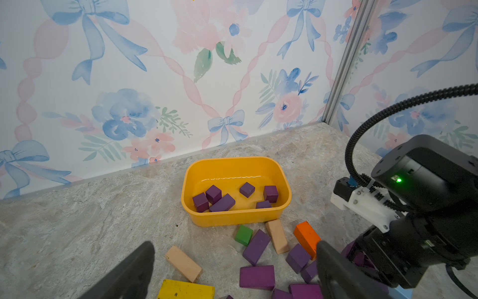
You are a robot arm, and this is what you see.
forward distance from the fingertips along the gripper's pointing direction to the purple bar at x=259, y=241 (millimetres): 165
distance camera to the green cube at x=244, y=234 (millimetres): 352
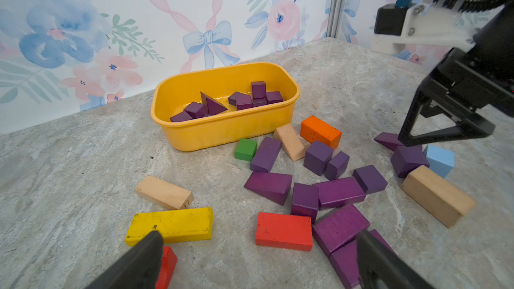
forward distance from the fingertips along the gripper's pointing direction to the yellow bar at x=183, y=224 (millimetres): 91
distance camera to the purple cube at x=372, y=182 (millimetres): 262
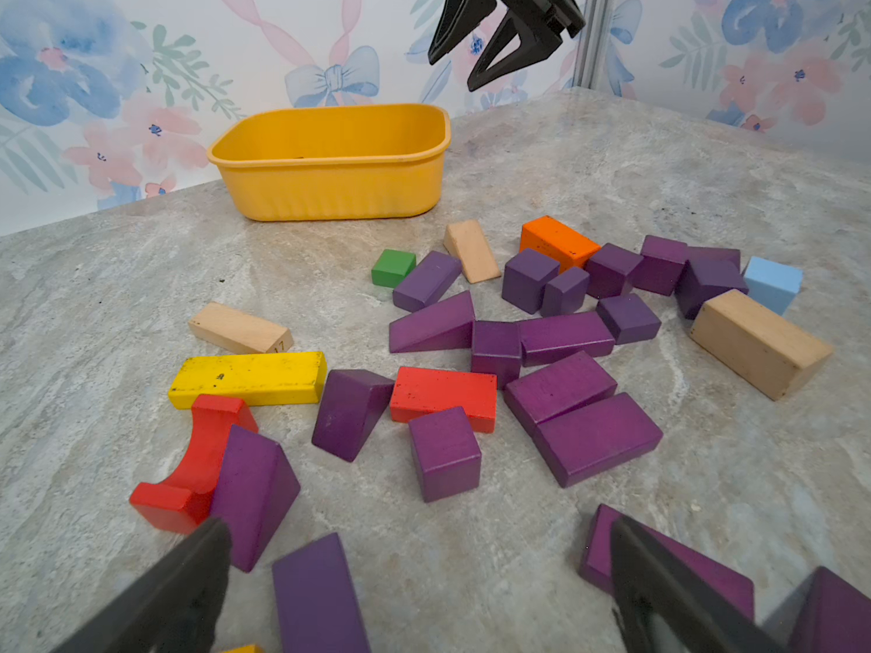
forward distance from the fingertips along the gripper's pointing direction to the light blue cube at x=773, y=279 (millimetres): 181
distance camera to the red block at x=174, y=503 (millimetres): 175
